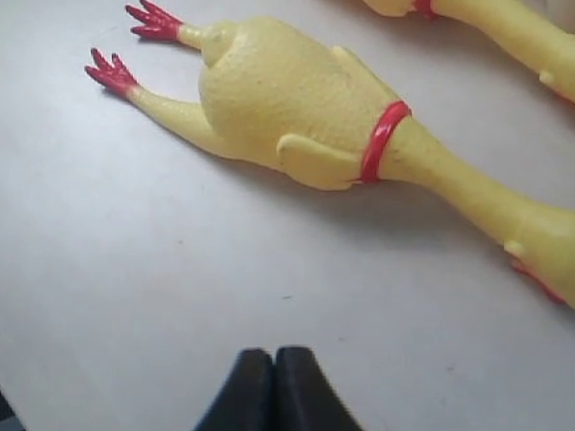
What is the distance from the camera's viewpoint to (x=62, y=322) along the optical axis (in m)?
0.400

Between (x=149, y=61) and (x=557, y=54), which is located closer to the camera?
(x=557, y=54)

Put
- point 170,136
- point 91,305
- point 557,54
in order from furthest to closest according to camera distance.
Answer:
point 170,136
point 91,305
point 557,54

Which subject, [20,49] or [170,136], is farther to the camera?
[20,49]

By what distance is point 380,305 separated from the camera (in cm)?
37.5

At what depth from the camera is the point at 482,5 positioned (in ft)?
1.282

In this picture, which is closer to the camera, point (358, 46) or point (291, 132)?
point (291, 132)

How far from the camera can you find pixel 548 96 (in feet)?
1.344

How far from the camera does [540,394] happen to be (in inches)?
13.59

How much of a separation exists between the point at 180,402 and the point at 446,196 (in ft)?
0.627

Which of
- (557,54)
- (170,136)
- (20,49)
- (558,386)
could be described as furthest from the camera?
(20,49)

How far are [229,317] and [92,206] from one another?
0.123 m

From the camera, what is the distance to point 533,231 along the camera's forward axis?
0.336 m

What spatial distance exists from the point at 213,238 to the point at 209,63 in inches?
4.20

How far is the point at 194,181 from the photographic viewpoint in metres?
0.424

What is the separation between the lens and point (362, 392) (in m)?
0.358

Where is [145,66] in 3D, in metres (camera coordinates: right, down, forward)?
(-0.102, -0.107, 0.465)

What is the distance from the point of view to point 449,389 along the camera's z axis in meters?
0.352

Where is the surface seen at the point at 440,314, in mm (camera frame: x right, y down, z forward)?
(86, 56, 368)

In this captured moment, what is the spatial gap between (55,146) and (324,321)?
225mm

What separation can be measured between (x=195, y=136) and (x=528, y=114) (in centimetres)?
21.0

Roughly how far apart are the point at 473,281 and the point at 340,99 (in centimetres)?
12.9

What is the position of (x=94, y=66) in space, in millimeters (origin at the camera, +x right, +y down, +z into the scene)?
(-141, -108, 471)
